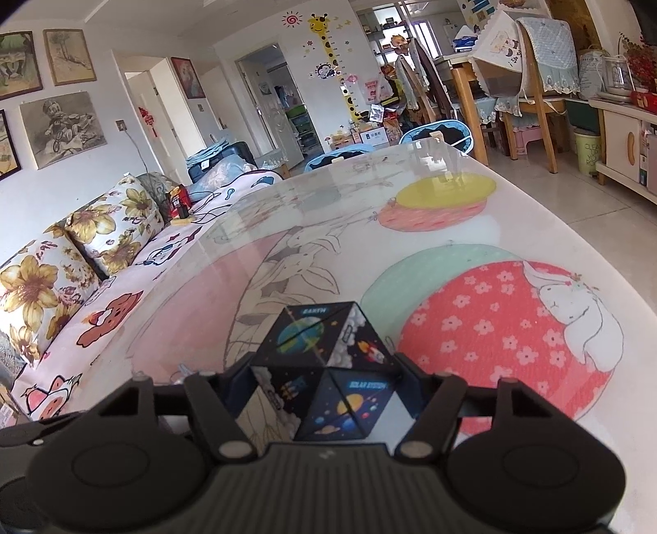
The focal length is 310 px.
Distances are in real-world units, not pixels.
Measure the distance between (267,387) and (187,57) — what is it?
11.065 feet

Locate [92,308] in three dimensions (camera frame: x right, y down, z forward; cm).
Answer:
(-75.6, 6.4, 77.6)

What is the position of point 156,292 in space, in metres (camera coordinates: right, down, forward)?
(-0.258, 0.006, 0.413)

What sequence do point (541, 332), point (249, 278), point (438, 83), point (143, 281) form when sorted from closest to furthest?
point (541, 332), point (249, 278), point (143, 281), point (438, 83)

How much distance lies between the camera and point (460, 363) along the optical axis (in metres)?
0.14

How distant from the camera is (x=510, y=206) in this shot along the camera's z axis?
0.821 feet

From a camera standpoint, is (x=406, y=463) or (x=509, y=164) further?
(x=509, y=164)

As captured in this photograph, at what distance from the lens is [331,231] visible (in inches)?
13.53

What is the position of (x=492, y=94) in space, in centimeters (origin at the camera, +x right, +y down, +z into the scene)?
(93.9, -109.6, 129.3)

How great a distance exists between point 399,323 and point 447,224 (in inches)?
5.22

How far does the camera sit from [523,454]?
1.81 inches

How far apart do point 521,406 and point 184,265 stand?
1.623ft

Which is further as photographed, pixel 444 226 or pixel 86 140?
pixel 86 140

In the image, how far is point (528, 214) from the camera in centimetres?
22.6

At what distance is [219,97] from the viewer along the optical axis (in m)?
2.92

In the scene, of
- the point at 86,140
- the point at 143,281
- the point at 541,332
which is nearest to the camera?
the point at 541,332

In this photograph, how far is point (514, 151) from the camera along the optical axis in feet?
4.72

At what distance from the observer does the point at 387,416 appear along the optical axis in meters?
0.12

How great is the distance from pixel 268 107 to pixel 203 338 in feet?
13.55

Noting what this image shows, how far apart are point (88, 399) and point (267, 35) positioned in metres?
3.97

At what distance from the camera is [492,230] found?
0.749ft
